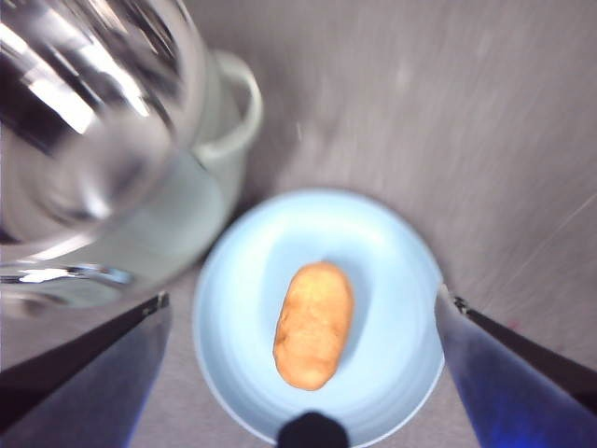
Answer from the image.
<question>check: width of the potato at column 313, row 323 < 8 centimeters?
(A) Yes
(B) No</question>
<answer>A</answer>
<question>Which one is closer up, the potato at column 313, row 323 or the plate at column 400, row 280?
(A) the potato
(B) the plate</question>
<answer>A</answer>
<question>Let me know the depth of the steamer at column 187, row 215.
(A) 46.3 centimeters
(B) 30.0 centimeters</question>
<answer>B</answer>
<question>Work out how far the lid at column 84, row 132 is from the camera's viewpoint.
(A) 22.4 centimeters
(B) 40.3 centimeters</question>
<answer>B</answer>
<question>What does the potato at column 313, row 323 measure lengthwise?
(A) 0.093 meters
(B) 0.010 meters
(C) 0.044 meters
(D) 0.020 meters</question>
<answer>A</answer>
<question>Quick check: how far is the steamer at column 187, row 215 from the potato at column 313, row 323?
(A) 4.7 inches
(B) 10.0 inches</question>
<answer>A</answer>
